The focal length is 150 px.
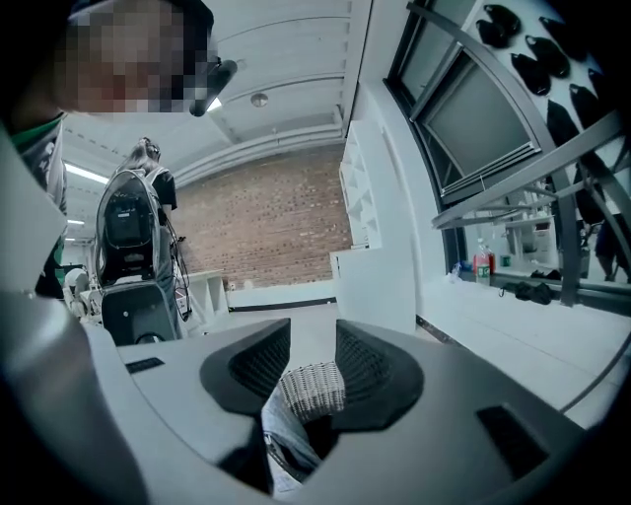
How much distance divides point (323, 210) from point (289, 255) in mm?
881

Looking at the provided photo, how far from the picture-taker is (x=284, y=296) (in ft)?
7.447

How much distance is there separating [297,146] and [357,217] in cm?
154.9

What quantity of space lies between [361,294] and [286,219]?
1651 millimetres

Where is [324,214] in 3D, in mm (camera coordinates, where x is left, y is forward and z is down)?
(-229, 2255, -507)

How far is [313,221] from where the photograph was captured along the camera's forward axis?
226.8 centimetres

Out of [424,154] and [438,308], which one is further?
[424,154]

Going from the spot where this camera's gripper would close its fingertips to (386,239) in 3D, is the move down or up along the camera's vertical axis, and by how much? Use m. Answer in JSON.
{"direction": "up", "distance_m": 0.116}

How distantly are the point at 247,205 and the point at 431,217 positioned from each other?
248.0 centimetres

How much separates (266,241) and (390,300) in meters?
1.903

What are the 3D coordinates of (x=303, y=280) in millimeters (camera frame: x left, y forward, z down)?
(105, 2272, 513)

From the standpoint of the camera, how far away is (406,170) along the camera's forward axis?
1.043 meters

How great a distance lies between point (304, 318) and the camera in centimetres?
181.6

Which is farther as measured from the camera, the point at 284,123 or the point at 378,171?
the point at 284,123

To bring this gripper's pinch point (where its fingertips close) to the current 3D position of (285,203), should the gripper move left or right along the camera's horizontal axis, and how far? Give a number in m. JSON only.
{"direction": "left", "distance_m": 0.383}

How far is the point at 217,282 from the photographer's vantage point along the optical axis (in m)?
2.167

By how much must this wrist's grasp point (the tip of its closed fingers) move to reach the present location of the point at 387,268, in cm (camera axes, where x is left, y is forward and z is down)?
(-60.3, 95.3, 11.0)

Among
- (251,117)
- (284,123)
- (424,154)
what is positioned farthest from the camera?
(284,123)

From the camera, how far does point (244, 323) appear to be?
1837 millimetres

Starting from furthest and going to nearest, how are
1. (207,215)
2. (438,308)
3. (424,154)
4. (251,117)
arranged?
1. (207,215)
2. (251,117)
3. (424,154)
4. (438,308)

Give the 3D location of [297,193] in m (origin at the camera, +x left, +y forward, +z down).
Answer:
(0.202, 2.296, -0.854)

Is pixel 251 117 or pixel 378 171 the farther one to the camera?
pixel 251 117

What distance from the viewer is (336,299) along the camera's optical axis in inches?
79.47

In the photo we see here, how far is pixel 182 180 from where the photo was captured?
225.6 cm

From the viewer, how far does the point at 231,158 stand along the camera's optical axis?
2117 mm

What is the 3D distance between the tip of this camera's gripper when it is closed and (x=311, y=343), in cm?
140.0

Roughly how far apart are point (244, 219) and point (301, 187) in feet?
3.536
